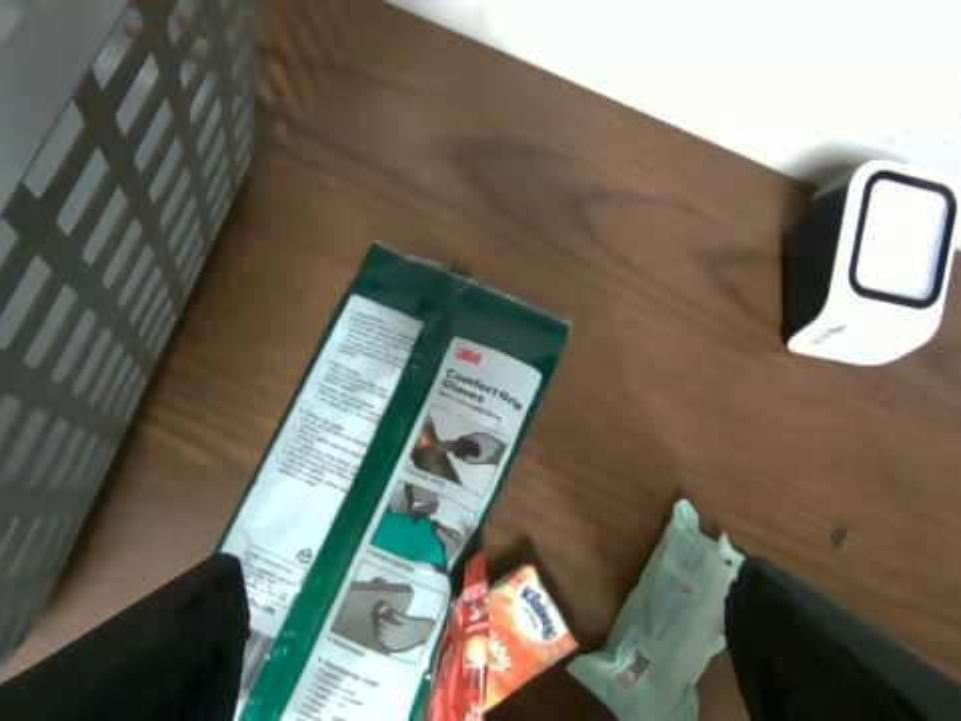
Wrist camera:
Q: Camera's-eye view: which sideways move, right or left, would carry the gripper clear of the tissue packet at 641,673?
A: Left.
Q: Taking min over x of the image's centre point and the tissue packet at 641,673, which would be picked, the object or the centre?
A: The centre.
